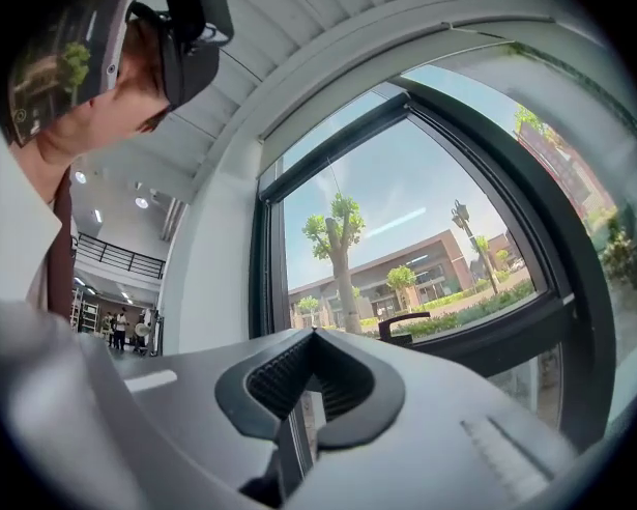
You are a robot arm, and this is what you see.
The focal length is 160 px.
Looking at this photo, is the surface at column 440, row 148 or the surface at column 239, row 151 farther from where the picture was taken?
The surface at column 239, row 151
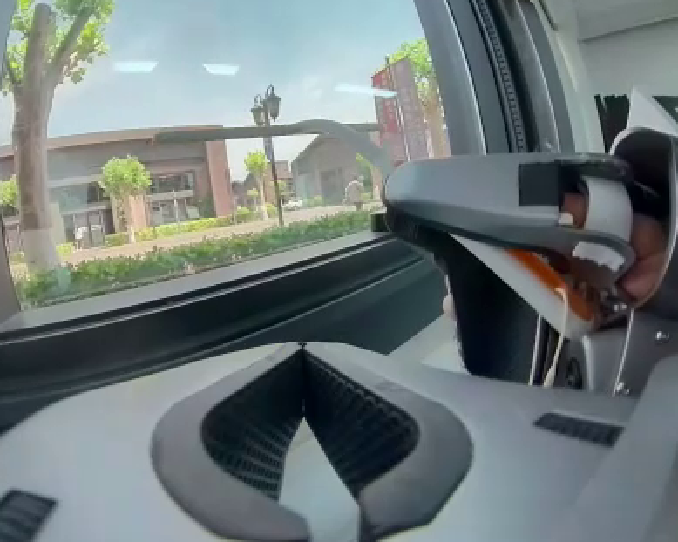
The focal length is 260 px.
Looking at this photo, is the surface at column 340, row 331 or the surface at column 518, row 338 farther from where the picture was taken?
The surface at column 340, row 331
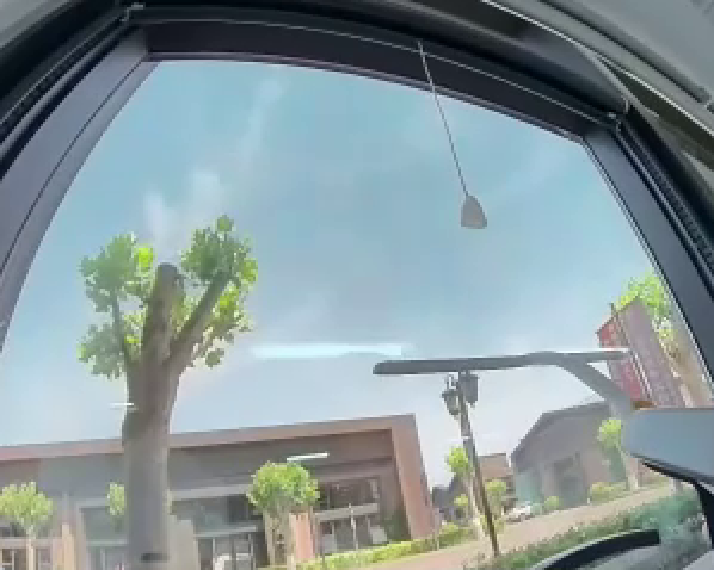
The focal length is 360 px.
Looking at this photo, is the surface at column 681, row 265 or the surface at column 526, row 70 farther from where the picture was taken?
The surface at column 526, row 70
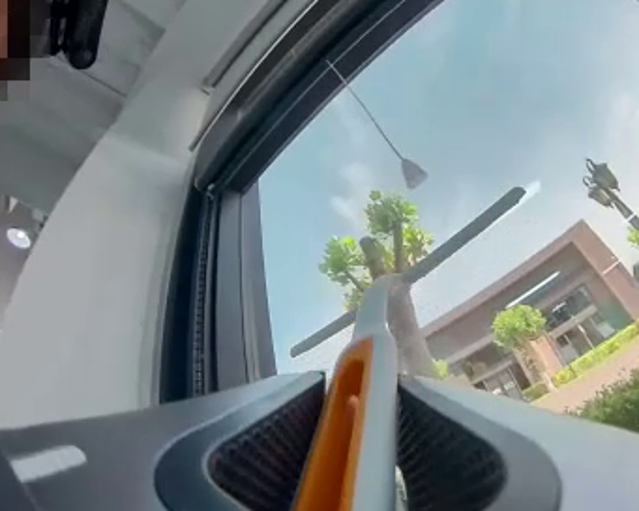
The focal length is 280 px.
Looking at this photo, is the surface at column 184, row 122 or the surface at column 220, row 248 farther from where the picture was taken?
The surface at column 184, row 122
